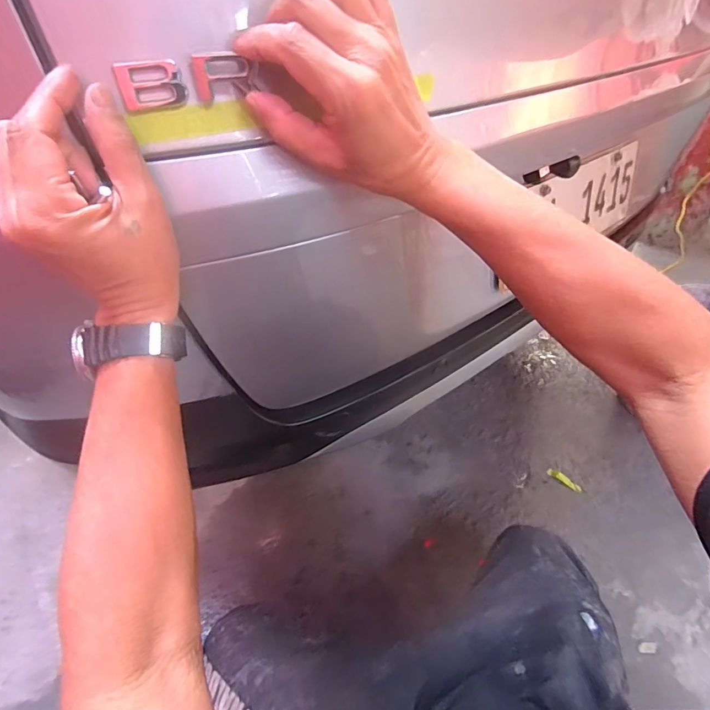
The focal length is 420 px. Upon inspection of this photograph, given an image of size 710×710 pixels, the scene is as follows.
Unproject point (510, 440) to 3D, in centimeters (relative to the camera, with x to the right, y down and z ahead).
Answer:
(43.5, 23.8, 115.3)

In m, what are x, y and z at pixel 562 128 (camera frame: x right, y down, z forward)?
(0.573, -0.626, 1.136)

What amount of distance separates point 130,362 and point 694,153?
85.35 inches

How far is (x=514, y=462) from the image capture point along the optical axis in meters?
1.099

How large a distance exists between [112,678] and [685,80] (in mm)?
1411

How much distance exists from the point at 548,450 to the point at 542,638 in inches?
25.72

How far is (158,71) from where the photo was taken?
25.3 cm

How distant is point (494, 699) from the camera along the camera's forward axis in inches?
20.37

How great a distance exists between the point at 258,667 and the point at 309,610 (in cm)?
32.4

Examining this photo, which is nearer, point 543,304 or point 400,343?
point 543,304

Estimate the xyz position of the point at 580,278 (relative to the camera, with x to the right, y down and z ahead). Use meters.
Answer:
(0.151, -0.051, 0.275)

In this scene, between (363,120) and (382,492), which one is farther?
(382,492)

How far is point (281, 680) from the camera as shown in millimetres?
551

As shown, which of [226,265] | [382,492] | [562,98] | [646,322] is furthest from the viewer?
[562,98]

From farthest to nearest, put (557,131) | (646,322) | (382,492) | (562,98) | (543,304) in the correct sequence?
(562,98)
(557,131)
(382,492)
(543,304)
(646,322)

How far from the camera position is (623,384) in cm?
29.6

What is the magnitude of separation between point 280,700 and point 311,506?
1.633 feet

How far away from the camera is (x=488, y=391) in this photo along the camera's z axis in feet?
4.118

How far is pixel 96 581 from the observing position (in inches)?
9.49

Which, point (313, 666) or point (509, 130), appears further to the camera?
point (509, 130)

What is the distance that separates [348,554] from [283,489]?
0.774ft

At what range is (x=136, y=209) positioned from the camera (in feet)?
0.828

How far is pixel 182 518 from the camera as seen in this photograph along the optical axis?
27.6 centimetres
